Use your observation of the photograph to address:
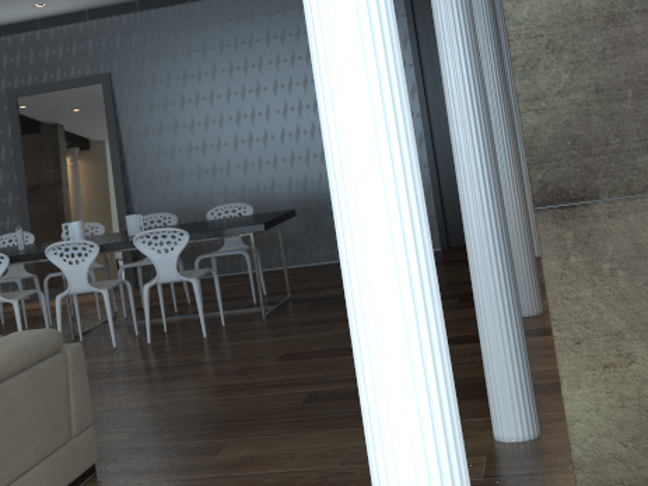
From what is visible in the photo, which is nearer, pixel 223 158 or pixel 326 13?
pixel 326 13

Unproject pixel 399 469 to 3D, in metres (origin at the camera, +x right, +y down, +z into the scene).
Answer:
(0.13, 0.41, 2.32)

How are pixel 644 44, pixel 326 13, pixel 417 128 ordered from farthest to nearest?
pixel 417 128
pixel 644 44
pixel 326 13

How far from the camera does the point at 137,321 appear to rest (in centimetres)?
1027

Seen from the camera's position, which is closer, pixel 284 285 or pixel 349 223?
pixel 349 223

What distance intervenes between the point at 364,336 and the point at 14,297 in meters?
7.52

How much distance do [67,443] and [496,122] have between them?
3.85 metres

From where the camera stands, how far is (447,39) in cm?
513

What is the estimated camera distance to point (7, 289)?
13442mm

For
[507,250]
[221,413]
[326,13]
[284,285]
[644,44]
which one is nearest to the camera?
[326,13]

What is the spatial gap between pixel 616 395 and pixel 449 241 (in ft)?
27.2

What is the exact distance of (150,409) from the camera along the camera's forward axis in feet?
22.4

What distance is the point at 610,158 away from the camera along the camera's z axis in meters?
4.29

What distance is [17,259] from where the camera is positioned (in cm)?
978

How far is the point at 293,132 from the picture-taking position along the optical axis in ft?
41.6

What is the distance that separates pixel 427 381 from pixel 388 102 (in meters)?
0.51

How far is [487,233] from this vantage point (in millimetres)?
5188

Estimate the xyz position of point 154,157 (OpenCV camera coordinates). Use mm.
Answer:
(-1784, -896, 12980)

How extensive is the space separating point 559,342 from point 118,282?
18.3 feet

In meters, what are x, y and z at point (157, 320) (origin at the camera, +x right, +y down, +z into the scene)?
(-1.37, 0.63, 10.24)

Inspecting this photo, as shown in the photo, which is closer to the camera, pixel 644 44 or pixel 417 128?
pixel 644 44

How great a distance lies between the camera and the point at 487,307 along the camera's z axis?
17.2 ft

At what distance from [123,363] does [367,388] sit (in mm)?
6279
